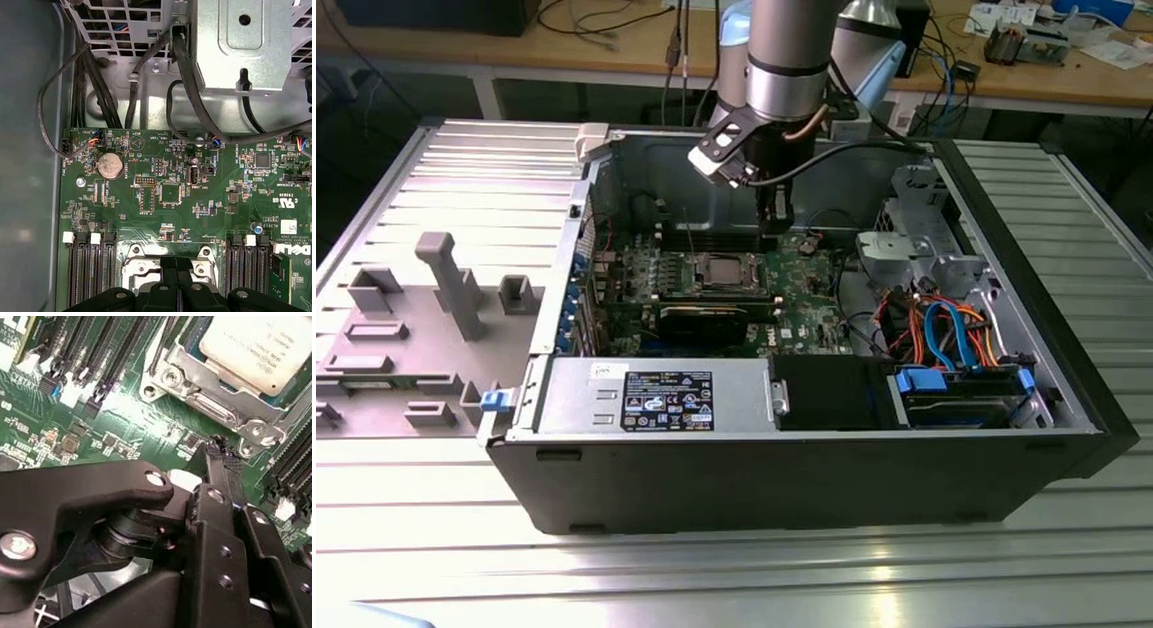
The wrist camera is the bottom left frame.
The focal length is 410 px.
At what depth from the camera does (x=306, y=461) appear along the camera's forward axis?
198 mm

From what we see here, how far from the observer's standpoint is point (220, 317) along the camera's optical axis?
0.167m

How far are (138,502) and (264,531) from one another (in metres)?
0.039

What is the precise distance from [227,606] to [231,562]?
0.60 inches

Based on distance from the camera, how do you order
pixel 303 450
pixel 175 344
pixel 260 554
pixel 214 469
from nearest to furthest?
pixel 260 554, pixel 214 469, pixel 175 344, pixel 303 450

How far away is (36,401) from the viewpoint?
200 mm

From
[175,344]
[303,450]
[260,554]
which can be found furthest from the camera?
[303,450]

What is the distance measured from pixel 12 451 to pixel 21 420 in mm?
19

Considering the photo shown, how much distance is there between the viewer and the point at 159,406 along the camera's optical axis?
0.195m

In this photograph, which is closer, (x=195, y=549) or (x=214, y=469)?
(x=195, y=549)

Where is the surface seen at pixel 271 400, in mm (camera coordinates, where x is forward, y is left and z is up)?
(185, -53, 32)

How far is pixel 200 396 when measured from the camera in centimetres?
18.6

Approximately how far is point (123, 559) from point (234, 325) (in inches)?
4.30

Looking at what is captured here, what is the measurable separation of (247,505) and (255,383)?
0.231 feet

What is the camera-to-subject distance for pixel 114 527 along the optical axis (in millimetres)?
110

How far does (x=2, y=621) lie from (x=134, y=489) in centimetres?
4.7

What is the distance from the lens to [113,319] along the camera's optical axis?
0.176 metres

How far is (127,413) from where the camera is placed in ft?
0.651

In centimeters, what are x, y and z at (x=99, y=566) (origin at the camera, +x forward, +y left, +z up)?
(10.8, 1.5, -2.5)

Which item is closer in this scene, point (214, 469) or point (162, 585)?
point (162, 585)

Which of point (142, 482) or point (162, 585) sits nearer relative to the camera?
point (162, 585)

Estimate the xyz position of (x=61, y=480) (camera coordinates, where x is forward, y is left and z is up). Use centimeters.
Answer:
(9.4, 2.1, -0.2)

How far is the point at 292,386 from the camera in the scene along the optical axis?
18.3 centimetres
